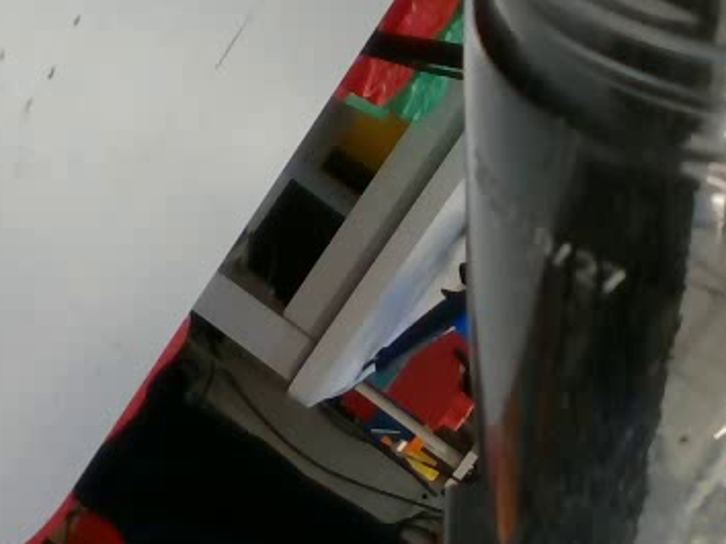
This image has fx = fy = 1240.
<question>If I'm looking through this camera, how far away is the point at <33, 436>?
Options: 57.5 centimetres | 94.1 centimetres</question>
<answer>57.5 centimetres</answer>
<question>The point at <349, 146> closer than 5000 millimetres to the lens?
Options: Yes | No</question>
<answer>Yes</answer>
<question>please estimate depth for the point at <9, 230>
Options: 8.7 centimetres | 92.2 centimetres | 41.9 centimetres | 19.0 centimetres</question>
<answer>41.9 centimetres</answer>
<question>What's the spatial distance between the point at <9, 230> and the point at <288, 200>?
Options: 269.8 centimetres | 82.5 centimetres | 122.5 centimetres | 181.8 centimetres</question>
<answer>181.8 centimetres</answer>
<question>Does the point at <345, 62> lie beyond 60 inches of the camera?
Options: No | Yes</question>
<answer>No</answer>
